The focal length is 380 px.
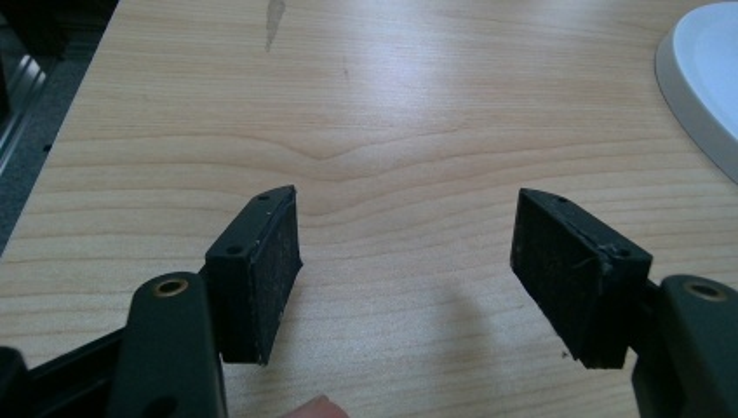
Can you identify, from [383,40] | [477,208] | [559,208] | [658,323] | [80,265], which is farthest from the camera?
[383,40]

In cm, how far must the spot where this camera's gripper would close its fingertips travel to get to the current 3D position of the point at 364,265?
1.6

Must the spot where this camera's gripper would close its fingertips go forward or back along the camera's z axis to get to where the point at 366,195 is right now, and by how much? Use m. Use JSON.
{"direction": "forward", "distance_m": 0.020}

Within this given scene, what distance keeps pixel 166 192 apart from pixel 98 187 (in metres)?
0.02

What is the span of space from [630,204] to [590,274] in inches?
3.88

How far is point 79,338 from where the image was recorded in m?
0.10

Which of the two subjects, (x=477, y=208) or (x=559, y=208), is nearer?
(x=559, y=208)

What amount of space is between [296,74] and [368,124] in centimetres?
4.2

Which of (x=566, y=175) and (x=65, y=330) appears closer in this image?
(x=65, y=330)

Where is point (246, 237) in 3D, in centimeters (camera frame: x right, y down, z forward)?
(-2.3, 0.5, 7.1)

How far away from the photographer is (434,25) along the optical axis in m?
0.20

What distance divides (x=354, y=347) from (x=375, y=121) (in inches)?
3.55

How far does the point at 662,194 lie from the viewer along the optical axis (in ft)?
0.49

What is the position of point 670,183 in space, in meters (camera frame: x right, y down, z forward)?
(0.125, -0.011, 0.155)

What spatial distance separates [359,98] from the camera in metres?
0.16

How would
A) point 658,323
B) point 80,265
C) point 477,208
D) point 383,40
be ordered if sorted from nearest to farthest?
point 658,323
point 80,265
point 477,208
point 383,40

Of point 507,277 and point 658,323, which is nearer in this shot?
point 658,323

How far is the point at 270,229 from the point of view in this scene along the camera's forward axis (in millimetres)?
77

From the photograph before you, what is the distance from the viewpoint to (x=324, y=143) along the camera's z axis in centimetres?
14.5

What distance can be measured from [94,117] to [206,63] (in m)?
0.05

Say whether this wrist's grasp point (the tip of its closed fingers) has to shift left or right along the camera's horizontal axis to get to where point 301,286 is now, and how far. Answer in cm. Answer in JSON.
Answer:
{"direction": "left", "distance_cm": 3.0}

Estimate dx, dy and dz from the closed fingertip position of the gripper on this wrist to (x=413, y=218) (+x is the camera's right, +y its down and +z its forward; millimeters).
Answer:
(6, -4, 16)

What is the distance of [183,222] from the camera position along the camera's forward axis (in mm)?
120

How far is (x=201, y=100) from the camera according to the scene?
0.15m

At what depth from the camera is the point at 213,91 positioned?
15.4 cm

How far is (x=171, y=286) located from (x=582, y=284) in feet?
0.25

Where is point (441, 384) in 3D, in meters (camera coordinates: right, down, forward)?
(0.019, 0.047, 0.101)
